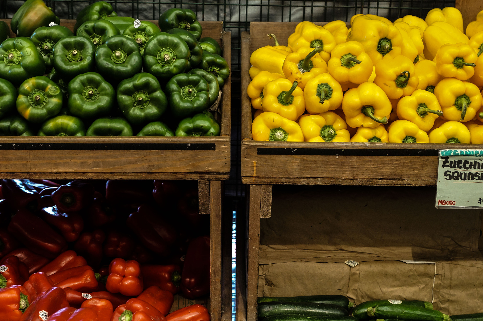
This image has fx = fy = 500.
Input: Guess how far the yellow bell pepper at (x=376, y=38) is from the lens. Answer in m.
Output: 0.887 m or so.
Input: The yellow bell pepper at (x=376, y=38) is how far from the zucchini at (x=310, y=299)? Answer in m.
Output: The distance is about 0.483 m.
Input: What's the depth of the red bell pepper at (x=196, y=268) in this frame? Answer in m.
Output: That's 0.954 m.
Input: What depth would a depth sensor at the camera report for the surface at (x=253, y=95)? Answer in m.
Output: Its depth is about 0.906 m.
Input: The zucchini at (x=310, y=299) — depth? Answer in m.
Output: It's roughly 0.900 m from the lens.
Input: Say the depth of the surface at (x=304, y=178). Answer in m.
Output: I'd estimate 0.760 m.
